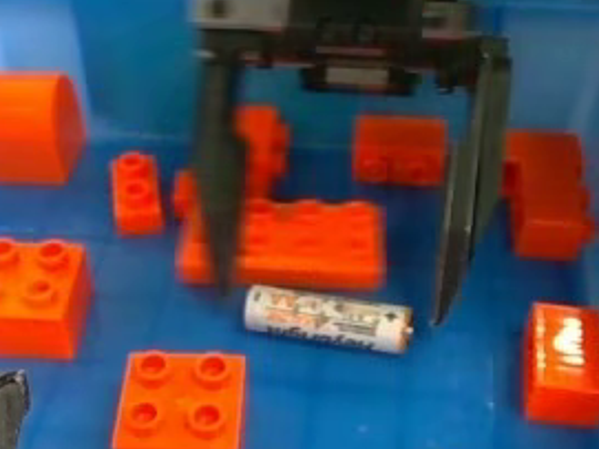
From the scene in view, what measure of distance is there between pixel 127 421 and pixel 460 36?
0.424 ft

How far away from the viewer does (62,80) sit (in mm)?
303

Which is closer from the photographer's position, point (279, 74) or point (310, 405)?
point (310, 405)

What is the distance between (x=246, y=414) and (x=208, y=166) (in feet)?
0.245

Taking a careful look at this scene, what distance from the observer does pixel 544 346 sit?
0.761 feet

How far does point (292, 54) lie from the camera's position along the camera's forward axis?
243mm

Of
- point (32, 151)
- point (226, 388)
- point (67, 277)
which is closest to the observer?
point (226, 388)

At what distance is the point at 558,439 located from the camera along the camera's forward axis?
22.4 centimetres

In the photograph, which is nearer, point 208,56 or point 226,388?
point 226,388

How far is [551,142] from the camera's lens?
0.299m

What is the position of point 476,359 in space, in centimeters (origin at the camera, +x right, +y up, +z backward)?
(4.9, -3.8, -24.5)

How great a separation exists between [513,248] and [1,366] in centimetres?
15.9

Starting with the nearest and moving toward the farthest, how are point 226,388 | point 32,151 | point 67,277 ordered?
point 226,388
point 67,277
point 32,151

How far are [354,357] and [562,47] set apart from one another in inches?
5.01

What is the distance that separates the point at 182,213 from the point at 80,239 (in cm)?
3.4

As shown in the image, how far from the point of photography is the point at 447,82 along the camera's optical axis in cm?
24.8

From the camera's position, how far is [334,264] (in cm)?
25.9

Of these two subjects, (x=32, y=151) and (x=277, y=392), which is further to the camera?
(x=32, y=151)

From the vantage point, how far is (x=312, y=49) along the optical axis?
0.240 metres

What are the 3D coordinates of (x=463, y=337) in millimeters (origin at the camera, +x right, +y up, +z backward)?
(46, -33, -250)

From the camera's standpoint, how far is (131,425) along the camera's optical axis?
0.665 ft

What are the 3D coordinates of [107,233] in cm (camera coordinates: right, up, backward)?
(-6.3, -0.3, -28.4)

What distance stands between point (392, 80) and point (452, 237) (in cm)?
4.8
